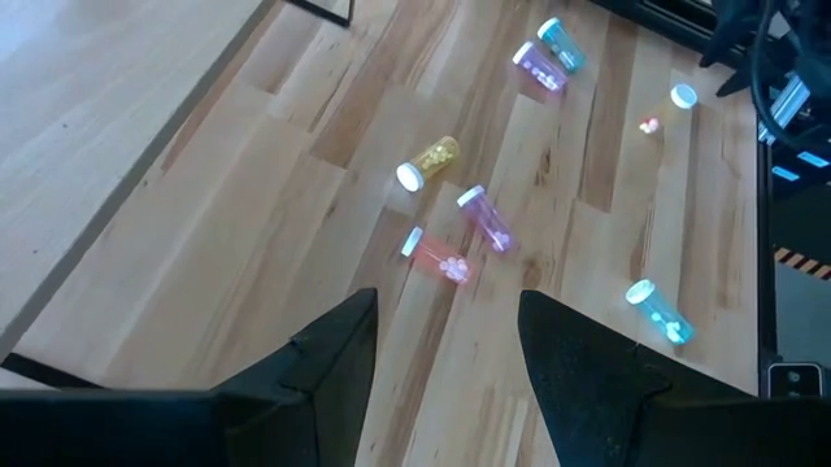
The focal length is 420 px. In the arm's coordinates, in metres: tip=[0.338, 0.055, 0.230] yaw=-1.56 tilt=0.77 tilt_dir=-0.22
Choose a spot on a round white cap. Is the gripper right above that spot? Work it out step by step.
Round white cap: at (408, 174)
Where the gripper would land: (365, 378)
Offset right in the picture ≈ 0.028 m
Offset up in the picture ≈ 0.175 m
Picture right, in the arm's axes = (cos(yaw), sin(yaw)) = (cos(-1.56), sin(-1.56)) = (0.011, -1.000)
Picture up, in the arm's axes = (-sin(yaw), cos(yaw)) = (1.000, 0.011)
Move = offset right · picture right + offset up · picture up = 0.028 · (0.011, -1.000) + 0.175 · (1.000, 0.011) = (0.175, -0.026) m
New position = tip + move = (0.338, 0.055) + (0.175, -0.026) = (0.513, 0.029) m
Length of the move = √(0.175² + (-0.026)²) = 0.177 m
Lined up (within 0.02 m)? 0.177 ≥ 0.02, so no
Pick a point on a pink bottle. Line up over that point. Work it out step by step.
Pink bottle: at (477, 208)
Where the gripper would land: (365, 378)
Offset right in the picture ≈ 0.094 m
Offset up in the picture ≈ 0.149 m
Picture right, in the arm's axes = (cos(yaw), sin(yaw)) = (cos(-1.56), sin(-1.56)) = (0.011, -1.000)
Picture up, in the arm's axes = (-sin(yaw), cos(yaw)) = (1.000, 0.011)
Move = offset right · picture right + offset up · picture up = 0.094 · (0.011, -1.000) + 0.149 · (1.000, 0.011) = (0.150, -0.092) m
New position = tip + move = (0.338, 0.055) + (0.150, -0.092) = (0.488, -0.037) m
Length of the move = √(0.150² + (-0.092)²) = 0.176 m
Already lined up (within 0.02 m)? 0.176 ≥ 0.02, so no
